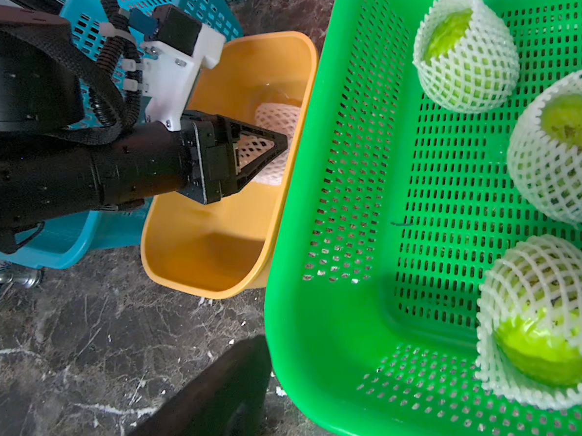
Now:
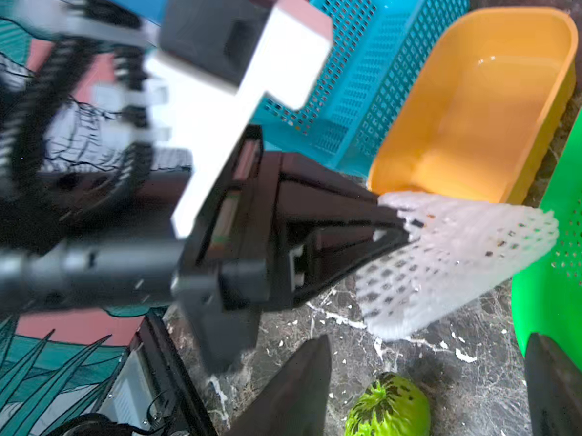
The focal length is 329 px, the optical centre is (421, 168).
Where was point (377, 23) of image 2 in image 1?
hidden
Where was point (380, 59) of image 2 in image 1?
hidden
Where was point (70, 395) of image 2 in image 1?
out of view
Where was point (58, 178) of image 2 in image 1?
moved
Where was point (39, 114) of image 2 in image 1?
moved
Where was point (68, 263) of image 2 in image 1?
out of view
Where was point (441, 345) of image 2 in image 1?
hidden
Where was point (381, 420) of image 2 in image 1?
out of view
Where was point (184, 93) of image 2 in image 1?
out of view
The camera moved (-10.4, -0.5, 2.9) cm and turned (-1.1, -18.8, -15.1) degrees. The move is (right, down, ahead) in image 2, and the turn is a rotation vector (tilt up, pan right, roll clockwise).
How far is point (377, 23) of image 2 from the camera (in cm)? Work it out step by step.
In image 1: hidden, so can't triangulate
Estimated depth ≈ 58.6 cm
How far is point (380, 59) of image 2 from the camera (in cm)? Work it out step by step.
In image 1: hidden, so can't triangulate
Estimated depth ≈ 54.2 cm
